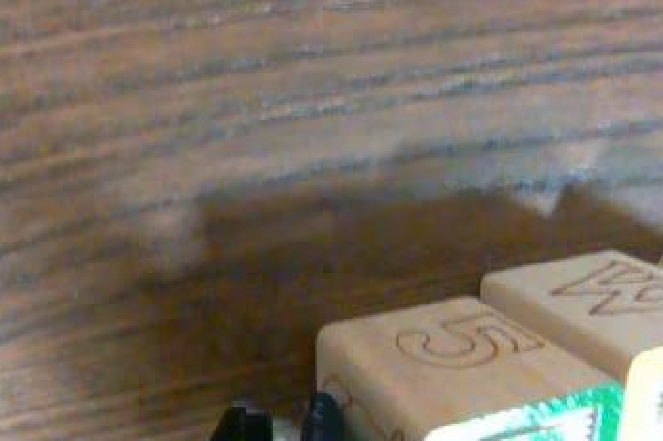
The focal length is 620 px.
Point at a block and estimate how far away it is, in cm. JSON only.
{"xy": [480, 409], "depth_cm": 7.3}
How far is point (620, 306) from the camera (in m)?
0.09
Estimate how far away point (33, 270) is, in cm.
8.3
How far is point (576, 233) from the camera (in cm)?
11.1
